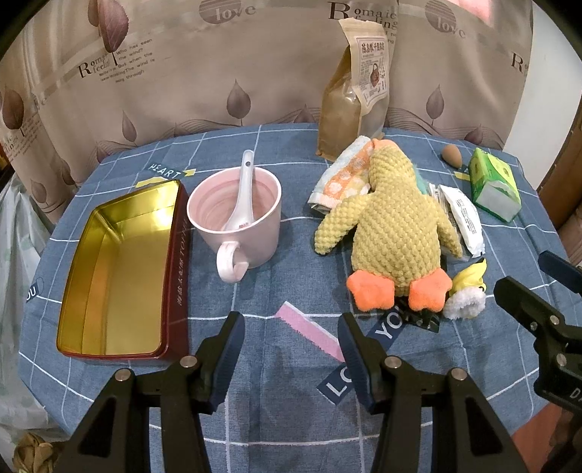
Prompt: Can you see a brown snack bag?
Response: Yep.

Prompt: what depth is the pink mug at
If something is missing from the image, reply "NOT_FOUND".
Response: I'd say 215 mm.

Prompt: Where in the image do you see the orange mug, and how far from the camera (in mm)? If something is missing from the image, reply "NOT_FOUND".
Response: NOT_FOUND

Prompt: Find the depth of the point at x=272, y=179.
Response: 231 mm from the camera.

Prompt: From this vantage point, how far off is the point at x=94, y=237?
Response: 263 mm, roughly.

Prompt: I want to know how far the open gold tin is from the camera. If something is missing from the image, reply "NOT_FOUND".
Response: 257 mm or so.

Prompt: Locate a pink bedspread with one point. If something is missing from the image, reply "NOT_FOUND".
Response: NOT_FOUND

